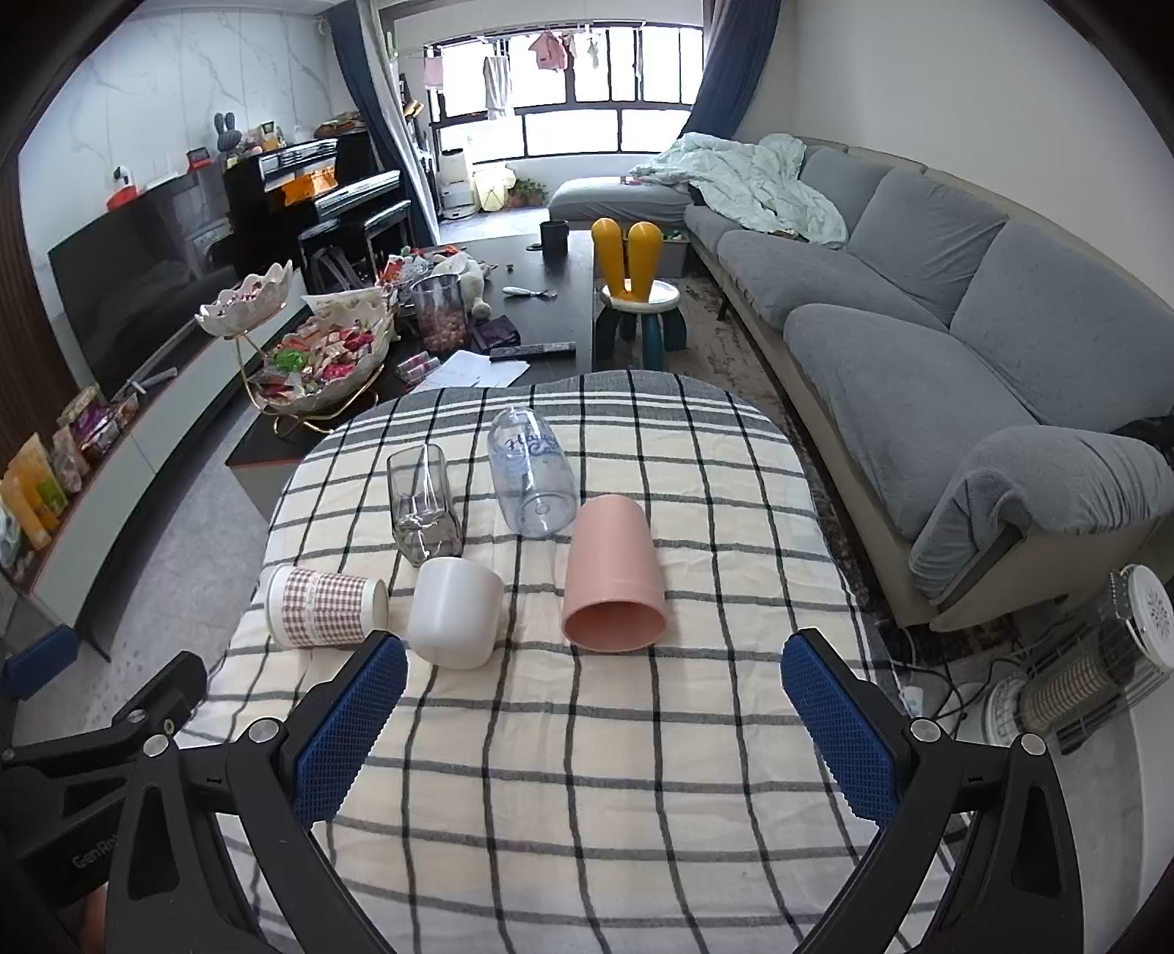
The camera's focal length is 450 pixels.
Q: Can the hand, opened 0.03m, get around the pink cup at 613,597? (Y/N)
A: N
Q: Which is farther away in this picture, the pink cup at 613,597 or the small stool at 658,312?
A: The farther one is the small stool.
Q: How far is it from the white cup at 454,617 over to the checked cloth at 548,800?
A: It comes to 0.142m.
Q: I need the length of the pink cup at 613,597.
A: It's 0.121m long.
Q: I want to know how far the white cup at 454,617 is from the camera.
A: Roughly 0.293m from the viewpoint.
